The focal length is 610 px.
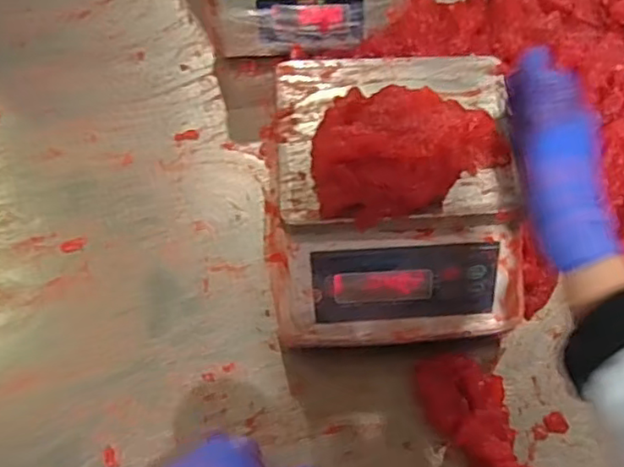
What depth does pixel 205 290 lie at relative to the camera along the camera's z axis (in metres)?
0.636

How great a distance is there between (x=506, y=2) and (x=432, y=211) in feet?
1.236

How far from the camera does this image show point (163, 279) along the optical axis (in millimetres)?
648

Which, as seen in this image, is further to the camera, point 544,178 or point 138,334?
point 138,334

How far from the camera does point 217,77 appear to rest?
0.762 meters

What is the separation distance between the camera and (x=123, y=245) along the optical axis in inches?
26.39

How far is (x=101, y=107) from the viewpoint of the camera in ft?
2.466

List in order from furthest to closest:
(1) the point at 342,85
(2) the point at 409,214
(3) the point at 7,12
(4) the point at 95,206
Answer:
(3) the point at 7,12
(4) the point at 95,206
(1) the point at 342,85
(2) the point at 409,214

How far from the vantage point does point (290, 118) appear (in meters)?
0.545

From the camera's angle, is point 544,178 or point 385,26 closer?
point 544,178

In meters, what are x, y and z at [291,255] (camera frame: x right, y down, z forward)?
(-0.016, 0.020, 0.530)

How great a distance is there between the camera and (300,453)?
54.5 centimetres

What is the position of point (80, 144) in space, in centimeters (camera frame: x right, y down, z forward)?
(-25.4, -9.5, 73.2)

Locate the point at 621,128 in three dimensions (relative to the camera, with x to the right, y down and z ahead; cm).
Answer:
(31.3, -10.5, 60.5)

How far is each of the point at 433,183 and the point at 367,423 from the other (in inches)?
9.25

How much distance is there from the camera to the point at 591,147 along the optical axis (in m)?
0.418

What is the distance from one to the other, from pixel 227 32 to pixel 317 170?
1.042 feet

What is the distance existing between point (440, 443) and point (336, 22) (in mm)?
480

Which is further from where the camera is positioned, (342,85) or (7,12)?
(7,12)

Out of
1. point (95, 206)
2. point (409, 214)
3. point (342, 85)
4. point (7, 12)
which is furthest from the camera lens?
point (7, 12)

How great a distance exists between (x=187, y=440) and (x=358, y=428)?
157mm

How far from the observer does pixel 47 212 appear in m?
0.695

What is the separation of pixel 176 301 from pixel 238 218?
11.2 cm
